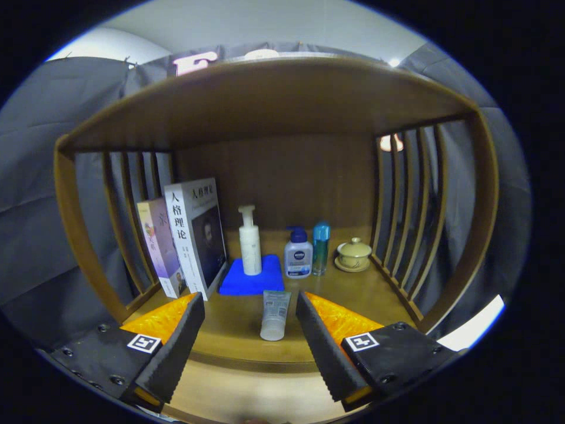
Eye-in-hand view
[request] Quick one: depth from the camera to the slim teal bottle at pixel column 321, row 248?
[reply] 40.5 cm.
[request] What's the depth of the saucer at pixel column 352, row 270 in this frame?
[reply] 41.7 cm.
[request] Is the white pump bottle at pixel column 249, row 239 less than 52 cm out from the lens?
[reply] Yes.
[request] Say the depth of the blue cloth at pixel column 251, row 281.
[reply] 38.2 cm.
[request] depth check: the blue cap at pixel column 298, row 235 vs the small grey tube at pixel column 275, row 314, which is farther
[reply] The blue cap.
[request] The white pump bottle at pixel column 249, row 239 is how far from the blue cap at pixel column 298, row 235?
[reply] 10.3 cm.
